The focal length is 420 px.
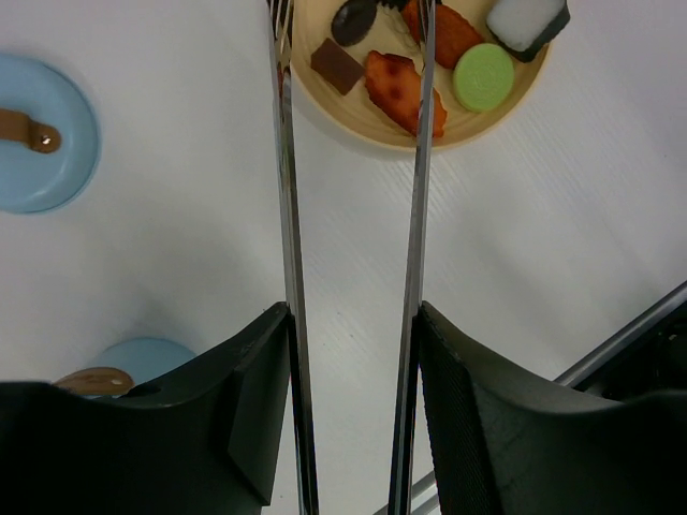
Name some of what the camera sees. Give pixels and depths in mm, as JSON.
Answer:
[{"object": "food", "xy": [399, 91], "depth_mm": 293}]

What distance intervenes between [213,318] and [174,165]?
0.12 metres

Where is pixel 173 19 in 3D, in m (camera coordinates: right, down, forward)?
(-0.127, -0.172, 0.299)

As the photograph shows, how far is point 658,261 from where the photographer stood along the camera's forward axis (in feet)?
1.14

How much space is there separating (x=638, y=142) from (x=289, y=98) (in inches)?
10.99

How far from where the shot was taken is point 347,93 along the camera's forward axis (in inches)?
12.09

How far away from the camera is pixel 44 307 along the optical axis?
1.040 ft

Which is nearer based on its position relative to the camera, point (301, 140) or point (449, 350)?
point (449, 350)

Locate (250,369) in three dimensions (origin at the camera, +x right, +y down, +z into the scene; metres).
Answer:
(-0.021, 0.024, 0.091)

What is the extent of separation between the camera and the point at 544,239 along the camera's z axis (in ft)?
1.11

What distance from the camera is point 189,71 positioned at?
0.998 ft

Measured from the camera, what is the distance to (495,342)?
34.6cm

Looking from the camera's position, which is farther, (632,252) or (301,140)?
(632,252)

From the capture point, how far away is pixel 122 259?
0.32 m

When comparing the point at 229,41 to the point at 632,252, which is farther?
the point at 632,252

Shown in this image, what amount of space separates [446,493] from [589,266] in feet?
1.00

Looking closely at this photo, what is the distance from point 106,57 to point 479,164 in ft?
0.94

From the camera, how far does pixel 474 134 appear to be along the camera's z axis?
0.30 m
